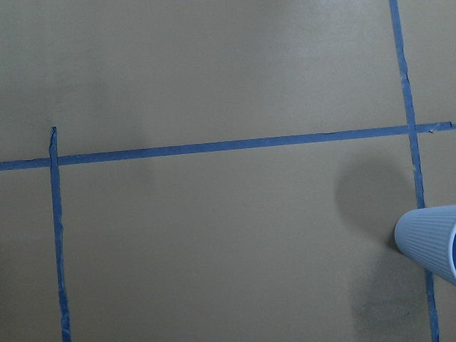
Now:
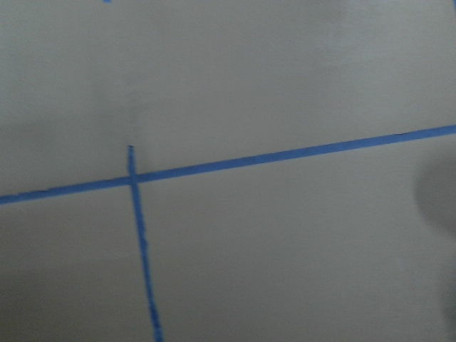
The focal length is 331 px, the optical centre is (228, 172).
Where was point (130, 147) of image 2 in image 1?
[52, 128]
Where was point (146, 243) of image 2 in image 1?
[62, 227]
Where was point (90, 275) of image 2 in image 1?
[1, 257]
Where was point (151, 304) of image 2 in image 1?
[63, 290]
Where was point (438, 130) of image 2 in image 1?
[363, 132]
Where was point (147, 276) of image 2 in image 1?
[61, 261]
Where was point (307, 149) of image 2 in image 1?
[234, 142]
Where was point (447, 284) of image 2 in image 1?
[359, 283]
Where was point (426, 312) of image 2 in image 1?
[337, 309]
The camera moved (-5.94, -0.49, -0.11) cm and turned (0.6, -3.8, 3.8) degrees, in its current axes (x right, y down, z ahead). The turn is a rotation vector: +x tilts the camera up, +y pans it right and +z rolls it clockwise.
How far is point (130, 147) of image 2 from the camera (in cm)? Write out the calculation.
Match in image 1: (52, 128)
Lens distortion: small
Corrected for the turn = (52, 128) rotated by (-0.6, 3.8, -3.8) degrees = (77, 144)
Shift in x = 77 - 130 = -53 px
Pixels from centre = 77 - 228 = -151 px
Depth = (focal length * move right - pixels from centre * move ahead) / shift = (331 * (-5.94) - (-151) * (-0.11)) / (-53) = (-1966.14 - 16.61) / (-53) = -1982.75 / (-53) = 37.4 cm
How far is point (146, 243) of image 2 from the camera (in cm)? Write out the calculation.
Match in image 1: (62, 227)
Lens distortion: small
Corrected for the turn = (62, 227) rotated by (-0.6, 3.8, -3.8) degrees = (92, 239)
Shift in x = 92 - 146 = -54 px
Pixels from centre = 92 - 228 = -136 px
Depth = (focal length * move right - pixels from centre * move ahead) / shift = (331 * (-5.94) - (-136) * (-0.11)) / (-54) = (-1966.14 - 14.96) / (-54) = -1981.1 / (-54) = 36.7 cm
